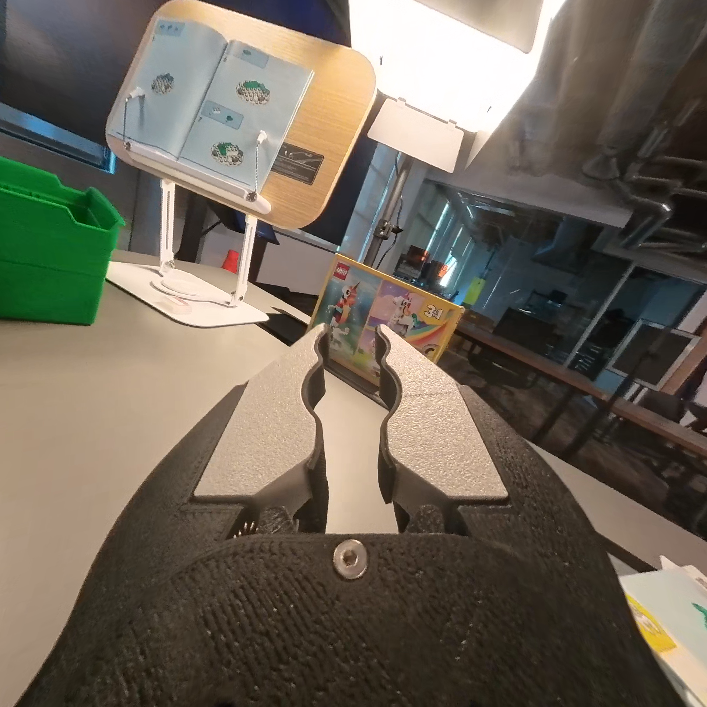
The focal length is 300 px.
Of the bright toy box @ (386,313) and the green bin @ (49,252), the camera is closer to the green bin.
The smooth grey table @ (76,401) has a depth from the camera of 19.5 centimeters.
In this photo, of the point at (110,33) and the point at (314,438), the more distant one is the point at (110,33).
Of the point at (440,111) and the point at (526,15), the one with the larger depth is the point at (440,111).
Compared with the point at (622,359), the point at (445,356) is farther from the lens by 256.2 centimeters.
